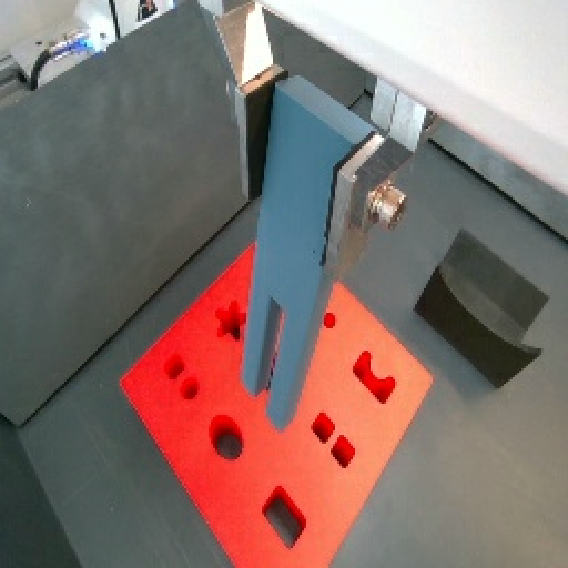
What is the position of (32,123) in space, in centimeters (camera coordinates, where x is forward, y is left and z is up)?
(35.3, 25.1, 12.6)

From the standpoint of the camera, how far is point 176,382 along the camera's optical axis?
34.9cm

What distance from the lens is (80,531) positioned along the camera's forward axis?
0.337 metres

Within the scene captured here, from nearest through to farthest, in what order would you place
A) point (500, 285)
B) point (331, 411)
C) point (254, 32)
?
point (254, 32), point (331, 411), point (500, 285)

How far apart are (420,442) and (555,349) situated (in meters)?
0.211

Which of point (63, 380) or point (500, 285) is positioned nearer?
point (63, 380)

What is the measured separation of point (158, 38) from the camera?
1.376 ft

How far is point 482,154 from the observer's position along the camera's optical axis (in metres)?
0.545

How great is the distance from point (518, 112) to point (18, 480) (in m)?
0.426

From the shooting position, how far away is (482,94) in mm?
65

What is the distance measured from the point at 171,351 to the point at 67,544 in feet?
0.542

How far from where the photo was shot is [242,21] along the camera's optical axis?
124 millimetres

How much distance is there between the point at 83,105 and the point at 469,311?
462 mm

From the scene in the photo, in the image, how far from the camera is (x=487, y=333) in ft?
1.255

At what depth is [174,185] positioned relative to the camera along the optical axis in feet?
1.454

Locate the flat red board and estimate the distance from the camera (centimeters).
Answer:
(336, 500), 31.0 centimeters

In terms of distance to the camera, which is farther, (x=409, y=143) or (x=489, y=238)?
(x=489, y=238)

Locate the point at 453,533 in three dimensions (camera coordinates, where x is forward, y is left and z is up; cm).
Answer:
(34.6, -17.8, -18.7)

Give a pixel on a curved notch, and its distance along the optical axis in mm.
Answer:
(478, 300), 454 mm
